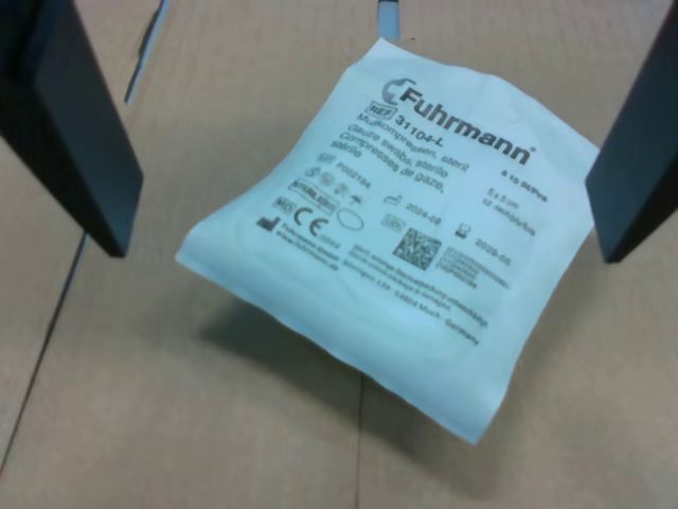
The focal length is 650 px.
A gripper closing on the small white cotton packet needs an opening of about 0.069 m.
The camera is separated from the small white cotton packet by 0.144 m.
